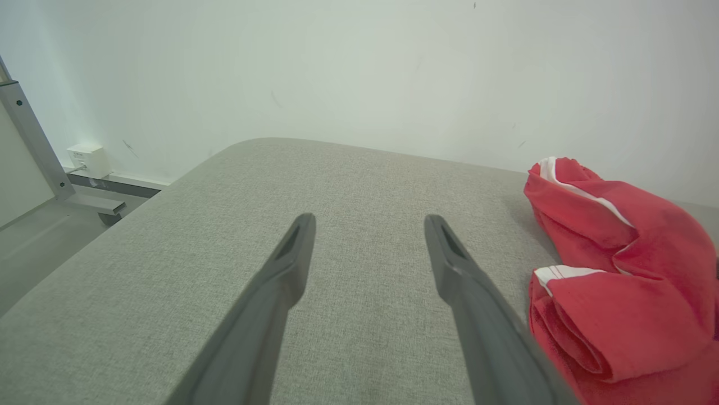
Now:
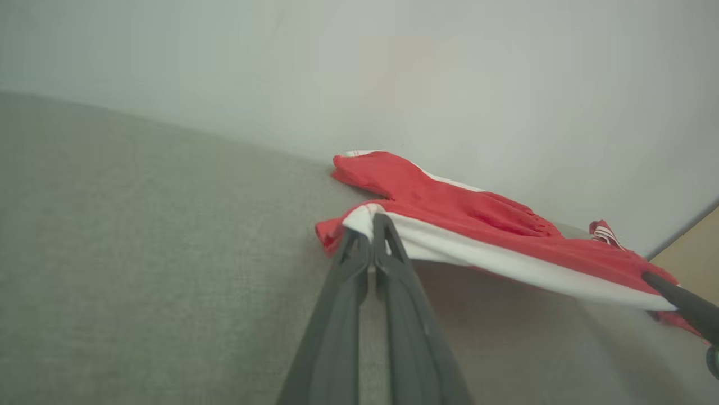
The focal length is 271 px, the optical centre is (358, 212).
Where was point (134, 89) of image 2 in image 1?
[323, 121]
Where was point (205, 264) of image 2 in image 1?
[399, 195]
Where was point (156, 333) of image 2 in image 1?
[387, 218]
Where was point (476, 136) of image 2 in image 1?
[601, 111]
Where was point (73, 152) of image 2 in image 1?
[316, 152]
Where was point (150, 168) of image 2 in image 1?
[354, 157]
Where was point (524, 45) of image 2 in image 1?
[639, 16]
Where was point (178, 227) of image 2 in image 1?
[380, 180]
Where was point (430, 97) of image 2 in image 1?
[545, 83]
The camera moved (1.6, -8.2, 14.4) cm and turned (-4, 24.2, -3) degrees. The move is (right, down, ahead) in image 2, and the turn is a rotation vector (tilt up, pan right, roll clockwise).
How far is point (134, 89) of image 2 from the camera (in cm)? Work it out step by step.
Match in image 1: (323, 121)
Lens distortion: too large to triangulate
Depth ≈ 40.0 cm
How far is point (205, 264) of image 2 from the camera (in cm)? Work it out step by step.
Match in image 1: (399, 195)
Lens distortion: small
With the camera's turn undone = (399, 195) rotated by (4, -24.2, 3) degrees = (284, 174)
Disparity in y = 174 − 264 = -90 px
Pixels from centre = 174 − 212 = -38 px
Depth = (focal length × move down − pixels from centre × move ahead) / disparity = (271 × (-8.2) − (-38) × 14.4) / (-90) = (-2222.2 − (-547.2)) / (-90) = -1675 / (-90) = 18.6 cm
